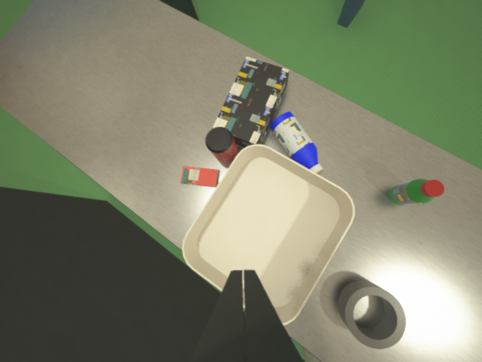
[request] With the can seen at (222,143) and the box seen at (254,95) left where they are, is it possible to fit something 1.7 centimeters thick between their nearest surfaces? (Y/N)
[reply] N.
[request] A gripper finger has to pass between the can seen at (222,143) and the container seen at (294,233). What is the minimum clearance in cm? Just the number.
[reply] 0.8
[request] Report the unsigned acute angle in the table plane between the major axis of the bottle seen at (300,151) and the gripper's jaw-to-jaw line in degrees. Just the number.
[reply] 61
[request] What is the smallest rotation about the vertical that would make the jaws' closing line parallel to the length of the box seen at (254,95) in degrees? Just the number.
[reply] 64
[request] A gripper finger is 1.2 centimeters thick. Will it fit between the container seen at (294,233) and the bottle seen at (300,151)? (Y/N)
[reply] N.
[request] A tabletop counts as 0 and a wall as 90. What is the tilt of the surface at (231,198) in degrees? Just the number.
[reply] 0
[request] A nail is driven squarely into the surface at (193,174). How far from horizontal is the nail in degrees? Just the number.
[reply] 90
